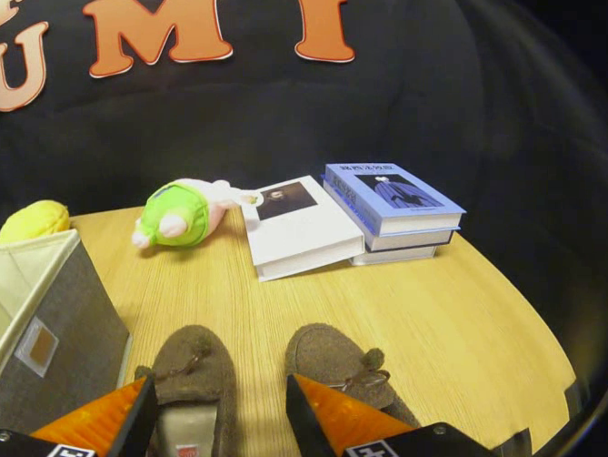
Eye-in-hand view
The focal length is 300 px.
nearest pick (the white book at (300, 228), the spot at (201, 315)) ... the spot at (201, 315)
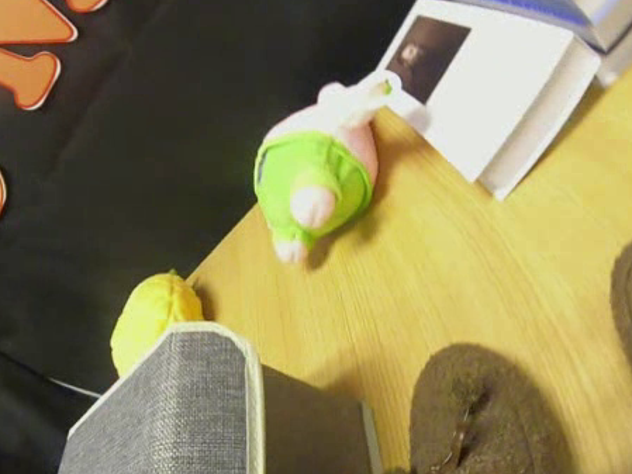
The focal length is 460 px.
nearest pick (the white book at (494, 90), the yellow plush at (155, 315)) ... the white book
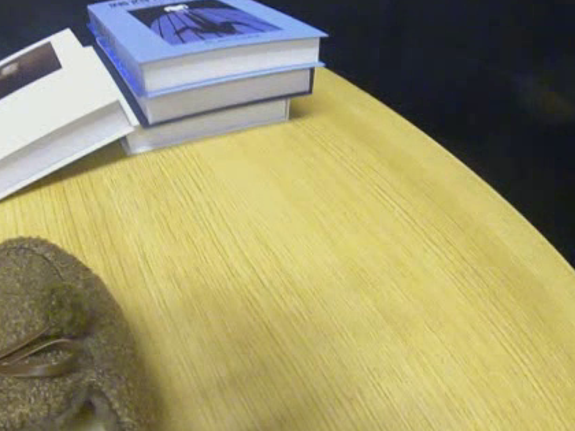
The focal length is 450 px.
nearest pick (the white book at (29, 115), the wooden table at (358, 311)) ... the wooden table
